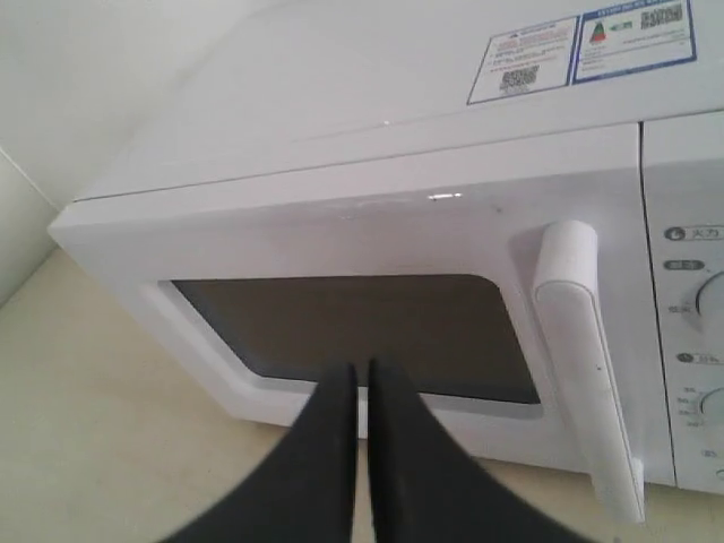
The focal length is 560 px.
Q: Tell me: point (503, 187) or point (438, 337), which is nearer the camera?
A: point (503, 187)
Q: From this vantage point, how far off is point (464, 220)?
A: 23.7 centimetres
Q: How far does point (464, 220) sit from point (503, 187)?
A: 2.4 centimetres
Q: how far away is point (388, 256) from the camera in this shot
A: 27.2 centimetres
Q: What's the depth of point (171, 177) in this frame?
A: 35.0 centimetres
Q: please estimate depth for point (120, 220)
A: 33.2 centimetres
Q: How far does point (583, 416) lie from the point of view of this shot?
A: 25.0 centimetres
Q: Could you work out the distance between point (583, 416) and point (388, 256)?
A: 11.3 centimetres
